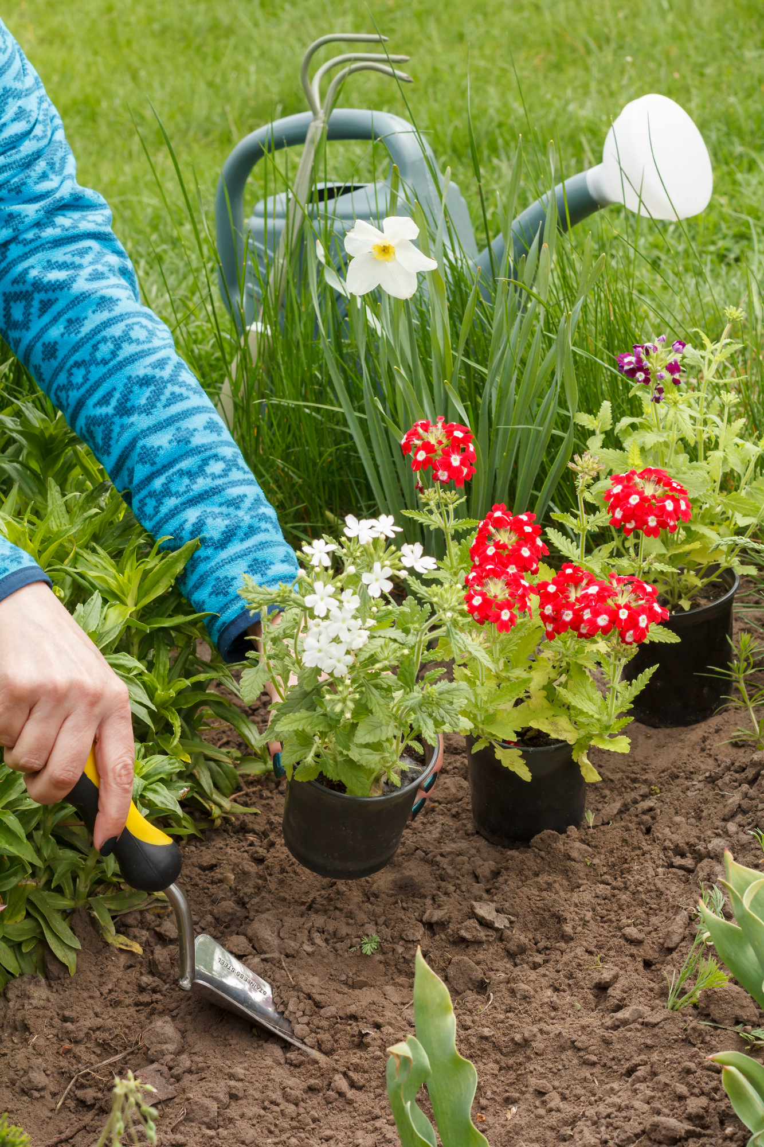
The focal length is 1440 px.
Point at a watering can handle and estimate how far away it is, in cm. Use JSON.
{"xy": [293, 135], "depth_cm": 141.9}
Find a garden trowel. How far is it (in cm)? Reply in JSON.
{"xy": [198, 951], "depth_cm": 99.0}
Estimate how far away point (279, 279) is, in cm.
132.4
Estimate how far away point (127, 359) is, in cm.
107.0
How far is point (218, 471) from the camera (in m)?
1.060
